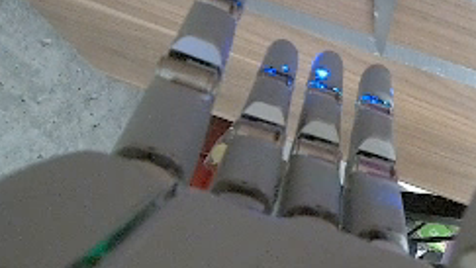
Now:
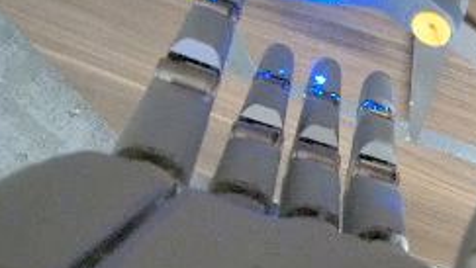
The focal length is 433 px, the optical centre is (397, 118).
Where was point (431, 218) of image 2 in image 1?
[403, 135]
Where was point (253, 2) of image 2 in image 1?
out of view
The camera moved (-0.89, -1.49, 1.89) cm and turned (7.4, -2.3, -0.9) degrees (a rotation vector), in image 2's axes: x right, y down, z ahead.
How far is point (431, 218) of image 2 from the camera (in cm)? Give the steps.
In image 1: (403, 135)
Lens distortion: small, but non-square pixels can throw off triangulation
Estimated depth ≈ 40.2 cm
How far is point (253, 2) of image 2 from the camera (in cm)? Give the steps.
In image 1: out of view, so can't triangulate
Estimated depth ≈ 23.1 cm
